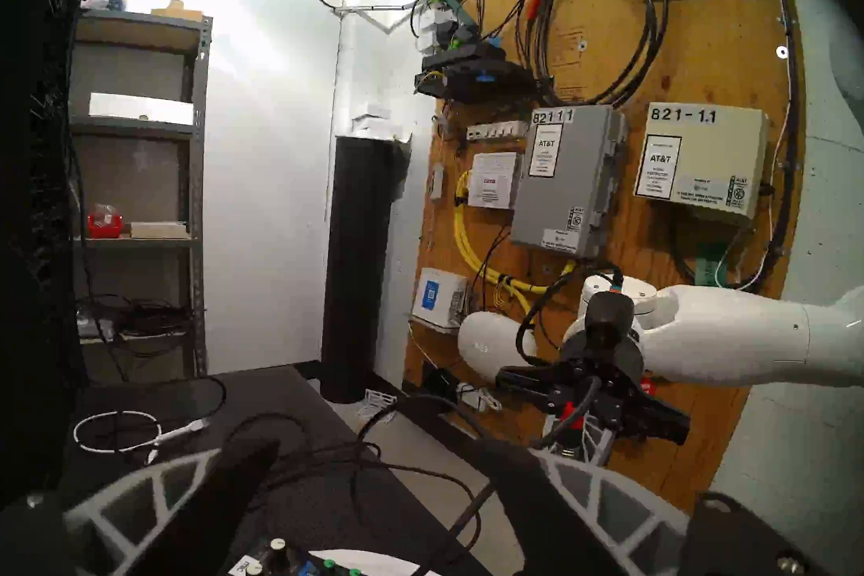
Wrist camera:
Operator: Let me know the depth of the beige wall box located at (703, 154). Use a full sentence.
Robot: The beige wall box located at (703, 154) is at a depth of 67.3 cm.
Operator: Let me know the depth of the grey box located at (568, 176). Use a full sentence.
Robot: The grey box located at (568, 176) is at a depth of 92.0 cm.
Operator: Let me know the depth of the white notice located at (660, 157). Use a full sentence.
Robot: The white notice located at (660, 157) is at a depth of 74.9 cm.
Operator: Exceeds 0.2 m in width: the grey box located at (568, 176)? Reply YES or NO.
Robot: YES
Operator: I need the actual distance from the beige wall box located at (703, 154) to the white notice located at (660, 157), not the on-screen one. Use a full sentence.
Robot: A string stretched from the beige wall box located at (703, 154) to the white notice located at (660, 157) would measure 9.3 cm.
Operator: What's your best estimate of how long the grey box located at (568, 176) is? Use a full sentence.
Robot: The true length of the grey box located at (568, 176), not its pixel size, is 36.2 cm.
